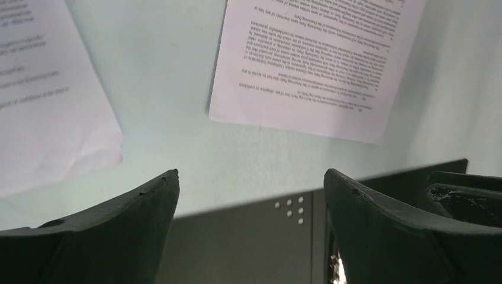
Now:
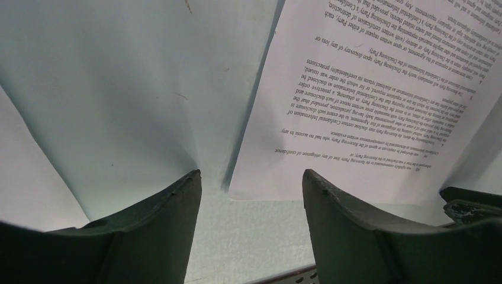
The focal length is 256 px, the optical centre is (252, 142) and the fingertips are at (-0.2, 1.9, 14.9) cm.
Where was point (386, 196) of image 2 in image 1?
[336, 132]
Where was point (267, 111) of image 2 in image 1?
[229, 55]
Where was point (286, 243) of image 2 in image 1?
[261, 168]
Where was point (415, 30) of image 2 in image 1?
[325, 2]
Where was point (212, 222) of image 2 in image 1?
[200, 140]
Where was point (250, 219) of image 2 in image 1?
[228, 140]
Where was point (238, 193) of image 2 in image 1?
[216, 116]
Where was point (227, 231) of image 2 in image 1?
[212, 149]
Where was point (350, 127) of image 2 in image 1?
[293, 70]
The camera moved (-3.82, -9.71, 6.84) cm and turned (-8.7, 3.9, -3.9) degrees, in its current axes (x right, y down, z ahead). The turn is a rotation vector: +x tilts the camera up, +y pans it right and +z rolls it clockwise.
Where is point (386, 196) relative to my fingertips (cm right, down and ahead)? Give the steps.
In image 1: (336, 132)
Lens distortion: small
Without the rotation = (336, 132) rotated by (8.7, -3.9, 3.9) degrees = (320, 98)
Shift in y = 98 − 196 = -98 px
Pixels from centre = 98 − 142 = -44 px
Depth = (focal length × move down − pixels from centre × move ahead) / shift = (256 × (-9.71) − (-44) × 6.84) / (-98) = (-2485.76 − (-300.96)) / (-98) = -2184.8 / (-98) = 22.3 cm
Right of the camera = (x − centre x) × depth / focal length = (386 − 252) × 22.3 / 256 = 11.7 cm
Down from the camera = (y − centre y) × depth / focal length = (196 − 142) × 22.3 / 256 = 4.7 cm
From the fingertips = (right, down, depth) − fingertips = (11.7, 4.7, 22.3) − (-0.2, 1.9, 14.9) = (11.9, 2.8, 7.4) cm
Is that point where the fingertips would close? no
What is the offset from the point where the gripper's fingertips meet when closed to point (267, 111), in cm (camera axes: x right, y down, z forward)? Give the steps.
In image 1: (229, 55)
Lens distortion: small
Without the rotation = (229, 55) rotated by (8.7, -3.9, 3.9) degrees = (217, 6)
Shift in y = 6 − 111 = -105 px
Pixels from centre = 6 − 142 = -136 px
Depth = (focal length × move down − pixels from centre × move ahead) / shift = (256 × (-9.71) − (-136) × 6.84) / (-105) = (-2485.76 − (-930.24)) / (-105) = -1555.52 / (-105) = 14.8 cm
Right of the camera = (x − centre x) × depth / focal length = (267 − 252) × 14.8 / 256 = 0.9 cm
Down from the camera = (y − centre y) × depth / focal length = (111 − 142) × 14.8 / 256 = -1.8 cm
From the fingertips = (right, down, depth) − fingertips = (0.9, -1.8, 14.8) − (-0.2, 1.9, 14.9) = (1.1, -3.7, -0.1) cm
Is that point where the fingertips would close? no
